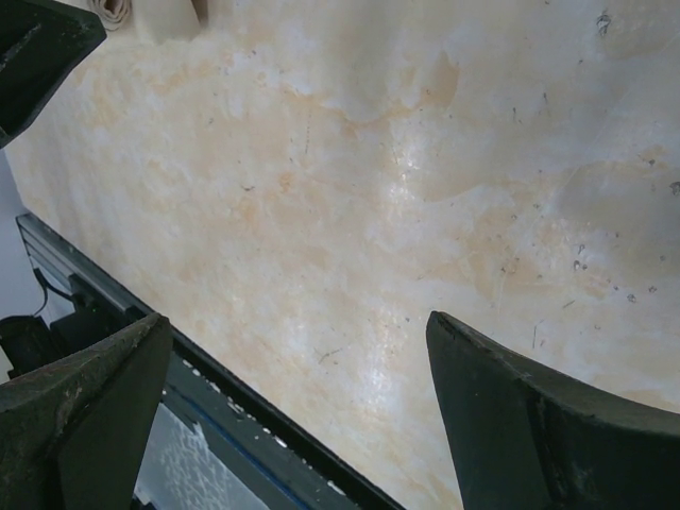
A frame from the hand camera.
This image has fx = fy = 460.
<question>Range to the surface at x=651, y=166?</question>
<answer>roughly 0.154 m</answer>
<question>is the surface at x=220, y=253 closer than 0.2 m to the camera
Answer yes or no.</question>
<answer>no</answer>
